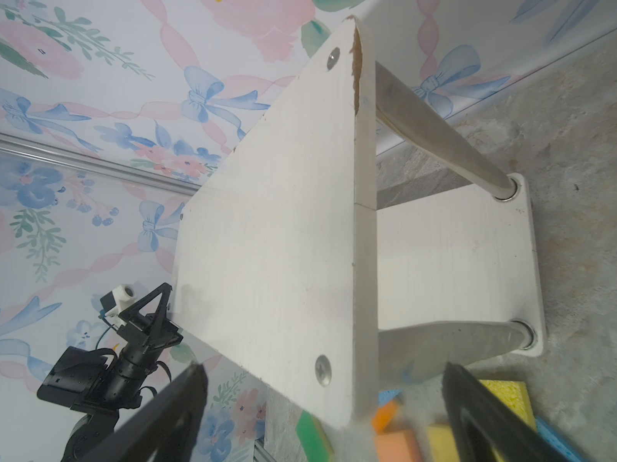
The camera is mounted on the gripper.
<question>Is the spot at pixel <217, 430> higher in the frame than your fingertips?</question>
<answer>no</answer>
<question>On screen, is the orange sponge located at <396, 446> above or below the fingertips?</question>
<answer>below</answer>
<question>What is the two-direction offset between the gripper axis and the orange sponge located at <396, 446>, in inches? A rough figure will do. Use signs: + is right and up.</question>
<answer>(5, -15)</answer>
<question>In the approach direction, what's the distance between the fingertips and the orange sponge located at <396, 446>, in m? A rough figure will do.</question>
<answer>0.16</answer>
